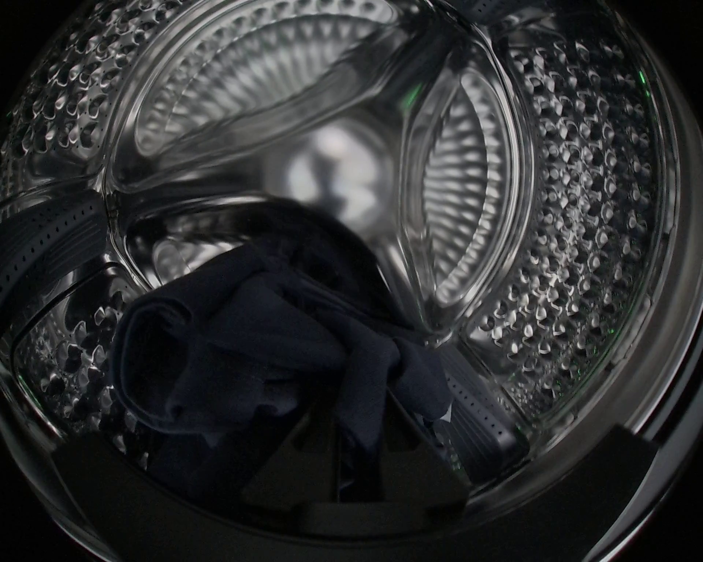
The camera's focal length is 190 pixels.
Compute the depth of the point at column 205, row 151 in camera coordinates. (Unit: cm) Round it.
The distance between the lens and the point at column 205, row 151 is 10 cm.
What distance is the point at column 194, row 164 from the camera at in cm? Round it.
Measured from the camera, the point at column 194, row 164 is 11 cm away.
camera to the point at column 201, row 163 distance pls
(Unit: cm) Round it.
The camera sees the point at column 201, row 163 at a depth of 11 cm.
Roughly how far is the point at column 201, row 163 from the point at column 205, row 151 in the actual scene in cm? Round it.
In the real scene, the point at column 201, row 163 and the point at column 205, row 151 are separated by 1 cm, point to point.
If you stretched a string from the point at column 194, row 164 straight to the point at column 519, row 227, how long would it be in cm? Round it.
The point at column 194, row 164 and the point at column 519, row 227 sit about 37 cm from each other.
Give the depth of the point at column 448, row 304 relative to the camera. (Unit: cm) Round it.
The distance from the camera to the point at column 448, row 304 comes out to 24 cm.
distance from camera to the point at column 520, row 225 in cm? Round it.
Relative to the camera, the point at column 520, row 225 sits at a depth of 20 cm.
How distant is the point at column 520, row 225 from the point at column 448, row 304 in cm? Round it.
Measured point to point, the point at column 448, row 304 and the point at column 520, row 225 are 16 cm apart.
